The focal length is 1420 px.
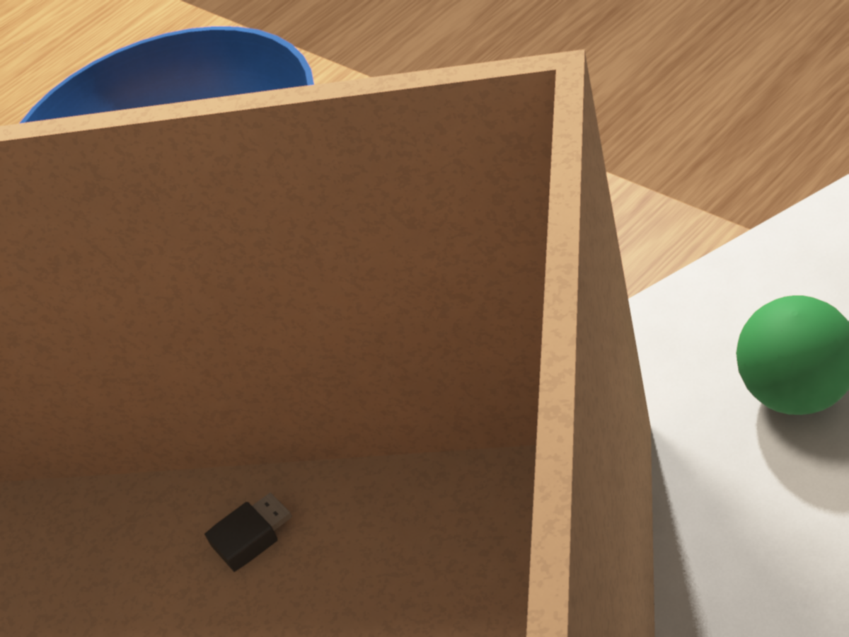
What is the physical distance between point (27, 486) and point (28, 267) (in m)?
0.125

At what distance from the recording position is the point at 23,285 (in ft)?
1.625

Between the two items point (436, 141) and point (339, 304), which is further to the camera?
point (339, 304)

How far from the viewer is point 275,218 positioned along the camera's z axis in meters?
0.461

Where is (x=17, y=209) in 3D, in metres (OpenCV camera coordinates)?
(-0.134, -0.036, 0.469)

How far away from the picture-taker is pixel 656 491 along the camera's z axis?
508 millimetres

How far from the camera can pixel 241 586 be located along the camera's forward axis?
1.692ft

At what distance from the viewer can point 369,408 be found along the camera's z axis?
1.722ft

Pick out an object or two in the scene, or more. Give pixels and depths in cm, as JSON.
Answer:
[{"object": "ball", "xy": [795, 354], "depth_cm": 48.8}]

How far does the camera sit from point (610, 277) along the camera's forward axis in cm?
42.9

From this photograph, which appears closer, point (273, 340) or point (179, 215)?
point (179, 215)

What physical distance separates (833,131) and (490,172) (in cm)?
118.3

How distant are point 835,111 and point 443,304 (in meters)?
1.182

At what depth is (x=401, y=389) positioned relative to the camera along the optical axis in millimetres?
516

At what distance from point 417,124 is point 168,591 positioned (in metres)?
0.206

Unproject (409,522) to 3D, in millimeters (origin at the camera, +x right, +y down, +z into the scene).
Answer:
(-6, 74, 519)

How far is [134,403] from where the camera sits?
53.6 cm

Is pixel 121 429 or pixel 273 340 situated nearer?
pixel 273 340
